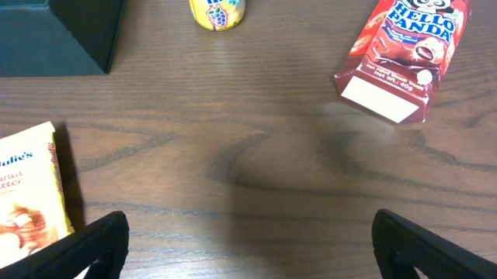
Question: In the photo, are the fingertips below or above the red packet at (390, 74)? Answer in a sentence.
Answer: The fingertips appear below the red packet at (390, 74) in the photo.

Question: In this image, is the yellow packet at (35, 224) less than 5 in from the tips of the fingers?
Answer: no

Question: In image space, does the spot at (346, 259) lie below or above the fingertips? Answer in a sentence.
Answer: In the photo, the spot at (346, 259) is below the fingertips.

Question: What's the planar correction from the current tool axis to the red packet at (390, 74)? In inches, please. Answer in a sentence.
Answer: Move the gripper 4.4 in right and 1.4 in up.

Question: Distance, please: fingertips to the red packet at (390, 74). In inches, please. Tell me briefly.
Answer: roughly 6.8 in

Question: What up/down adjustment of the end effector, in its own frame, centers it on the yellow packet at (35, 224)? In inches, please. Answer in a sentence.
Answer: Go 2.1 in down.

